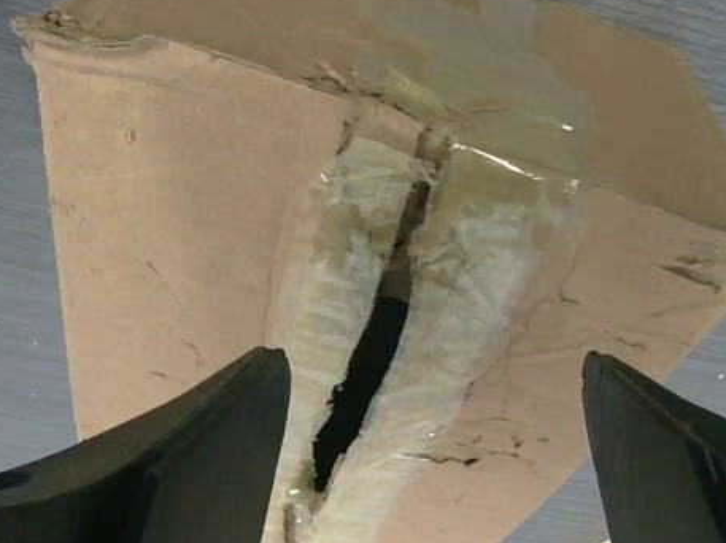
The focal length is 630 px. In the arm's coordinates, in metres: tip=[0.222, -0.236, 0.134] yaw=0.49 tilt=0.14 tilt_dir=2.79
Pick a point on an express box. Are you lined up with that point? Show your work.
Express box: pixel (164, 251)
Spot straight below the gripper: (441, 314)
Gap right in the image ≈ -0.069 m
Gap up in the image ≈ 0.014 m
Image right, in the arm's axes = (cos(yaw), sin(yaw)) = (cos(0.49), sin(0.49)) = (0.882, 0.471)
Image up, in the arm's axes = (-sin(yaw), cos(yaw)) = (-0.471, 0.882)
Move = gap right × image right + gap up × image up = -0.069 × (0.882, 0.471) + 0.014 × (-0.471, 0.882) = (-0.067, -0.020) m
New position = tip + move = (0.222, -0.236) + (-0.067, -0.020) = (0.155, -0.256) m
Length of the move = √((-0.067)² + (-0.020)²) = 0.070 m
Lined up (within 0.02 m)? 0.070 ≥ 0.02, so no
